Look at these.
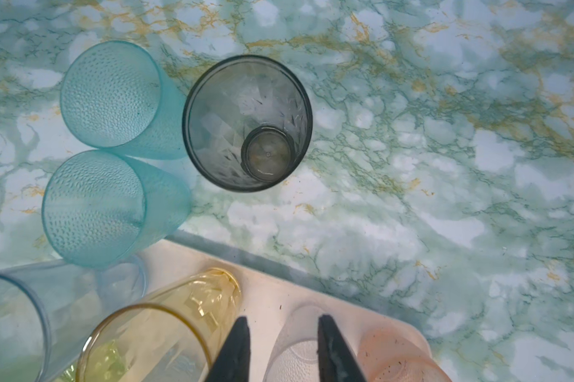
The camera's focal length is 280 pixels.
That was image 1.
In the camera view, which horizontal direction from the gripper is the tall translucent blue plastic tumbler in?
Left.
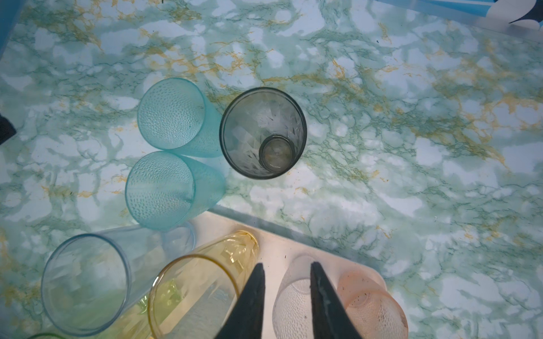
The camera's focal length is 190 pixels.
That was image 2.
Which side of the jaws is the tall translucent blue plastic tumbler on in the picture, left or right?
Left.
